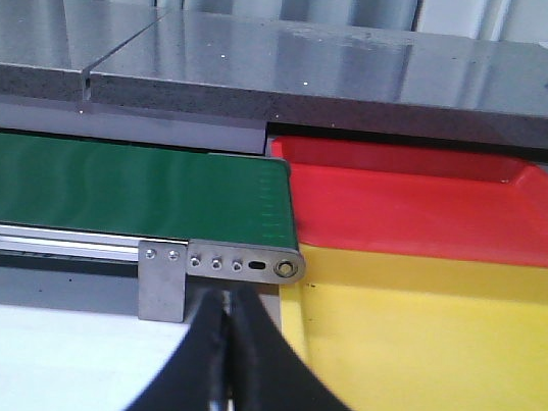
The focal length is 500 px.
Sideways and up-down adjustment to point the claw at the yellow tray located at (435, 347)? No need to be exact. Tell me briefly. Jog 14 centimeters to the right and 16 centimeters down.
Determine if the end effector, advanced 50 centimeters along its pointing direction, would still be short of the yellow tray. No.
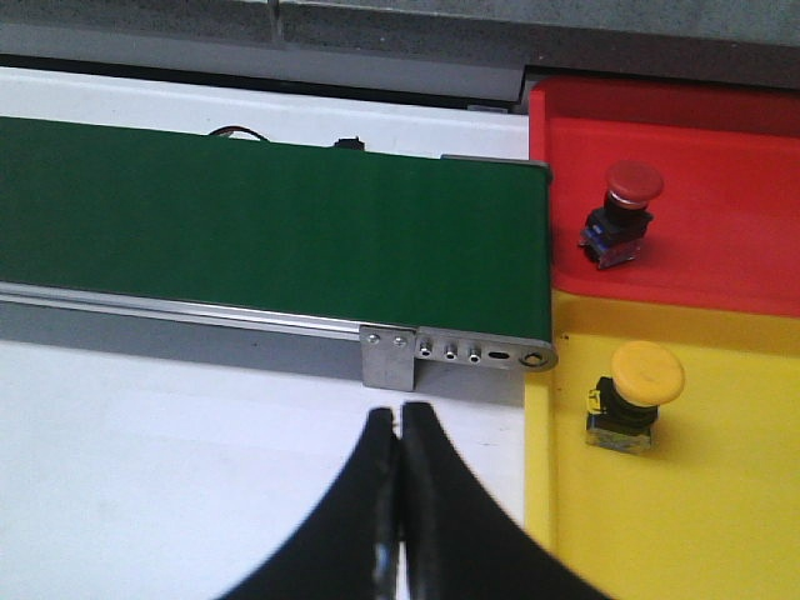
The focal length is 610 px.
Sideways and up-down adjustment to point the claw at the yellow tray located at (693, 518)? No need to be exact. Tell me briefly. Jog 16 centimeters to the right and 18 centimeters down.
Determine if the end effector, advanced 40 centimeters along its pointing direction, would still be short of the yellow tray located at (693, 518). No.
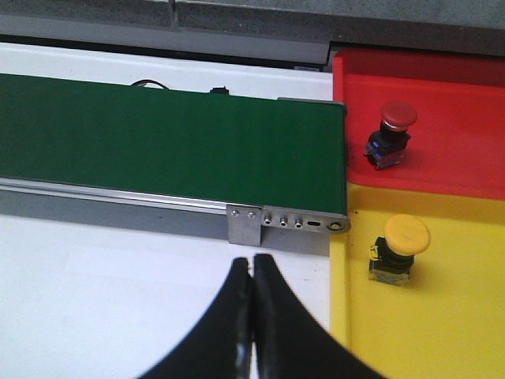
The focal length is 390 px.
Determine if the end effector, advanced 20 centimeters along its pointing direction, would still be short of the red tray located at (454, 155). Yes.
